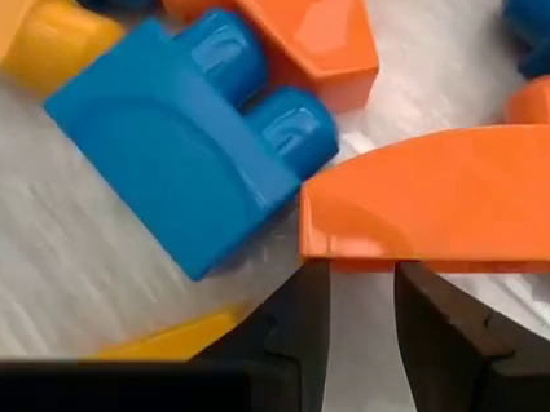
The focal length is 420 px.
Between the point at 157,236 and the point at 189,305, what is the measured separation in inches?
1.52

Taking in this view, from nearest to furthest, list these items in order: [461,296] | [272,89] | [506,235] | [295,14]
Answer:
[461,296]
[506,235]
[295,14]
[272,89]

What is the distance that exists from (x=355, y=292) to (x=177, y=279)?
0.059 meters

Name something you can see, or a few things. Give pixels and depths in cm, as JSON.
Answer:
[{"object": "orange block", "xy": [480, 215], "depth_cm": 9.9}, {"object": "blue block", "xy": [192, 136], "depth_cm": 11.6}]

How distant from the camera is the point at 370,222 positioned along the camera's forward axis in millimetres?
102

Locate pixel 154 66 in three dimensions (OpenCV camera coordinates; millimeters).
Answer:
(-33, -39, 121)

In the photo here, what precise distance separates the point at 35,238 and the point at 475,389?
0.469ft

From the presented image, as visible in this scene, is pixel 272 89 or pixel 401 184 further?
pixel 272 89

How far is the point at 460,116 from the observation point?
143 mm

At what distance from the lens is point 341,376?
136 mm

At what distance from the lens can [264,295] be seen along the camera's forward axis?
0.142 meters

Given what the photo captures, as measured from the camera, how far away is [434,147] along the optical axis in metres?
0.104

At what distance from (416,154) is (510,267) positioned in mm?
42

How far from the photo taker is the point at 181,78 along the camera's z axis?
11.9 cm

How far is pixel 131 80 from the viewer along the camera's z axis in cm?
12.0

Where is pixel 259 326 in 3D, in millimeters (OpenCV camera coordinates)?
(-2, 19, 68)

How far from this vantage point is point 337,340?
138 millimetres

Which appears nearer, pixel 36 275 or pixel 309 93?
pixel 309 93
